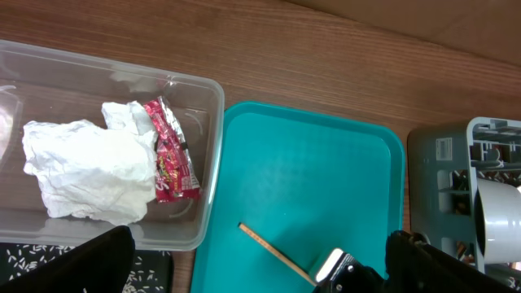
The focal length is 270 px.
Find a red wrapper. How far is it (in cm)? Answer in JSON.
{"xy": [177, 186], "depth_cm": 34.9}
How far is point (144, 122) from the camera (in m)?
0.34
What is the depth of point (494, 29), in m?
0.43
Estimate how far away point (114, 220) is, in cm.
32.1
